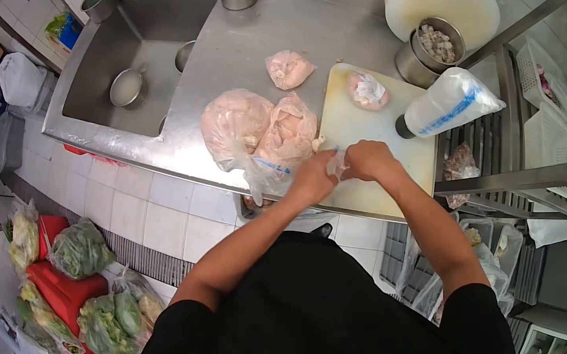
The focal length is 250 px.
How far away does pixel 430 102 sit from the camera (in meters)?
0.408

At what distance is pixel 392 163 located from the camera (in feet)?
1.359

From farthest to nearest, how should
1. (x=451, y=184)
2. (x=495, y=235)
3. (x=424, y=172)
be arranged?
(x=495, y=235) > (x=451, y=184) > (x=424, y=172)

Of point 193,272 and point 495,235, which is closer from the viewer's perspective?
point 193,272

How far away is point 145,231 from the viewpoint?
1419mm

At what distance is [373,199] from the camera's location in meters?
0.591

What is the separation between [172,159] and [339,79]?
50.5 cm

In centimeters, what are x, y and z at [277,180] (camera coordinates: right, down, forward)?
(-1.5, 0.9, 57.6)

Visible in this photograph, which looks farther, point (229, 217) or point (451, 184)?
point (229, 217)

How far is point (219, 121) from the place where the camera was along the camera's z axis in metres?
0.540

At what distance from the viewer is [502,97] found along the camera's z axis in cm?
44.8

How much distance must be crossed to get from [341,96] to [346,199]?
27.1 centimetres

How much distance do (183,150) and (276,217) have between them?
348 mm

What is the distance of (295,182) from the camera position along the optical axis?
1.512 feet

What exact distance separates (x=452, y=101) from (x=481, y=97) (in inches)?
2.42

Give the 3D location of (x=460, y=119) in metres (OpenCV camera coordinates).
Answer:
(0.348, -0.111, 0.381)

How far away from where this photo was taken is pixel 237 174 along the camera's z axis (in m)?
0.615

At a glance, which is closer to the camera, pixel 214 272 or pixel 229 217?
pixel 214 272

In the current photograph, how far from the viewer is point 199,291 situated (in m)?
0.322

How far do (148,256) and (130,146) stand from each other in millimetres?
1149

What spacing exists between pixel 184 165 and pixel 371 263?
4.513 feet

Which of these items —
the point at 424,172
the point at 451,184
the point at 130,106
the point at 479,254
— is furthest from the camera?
the point at 479,254

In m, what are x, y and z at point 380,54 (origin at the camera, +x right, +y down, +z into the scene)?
(0.301, -0.393, 0.665)
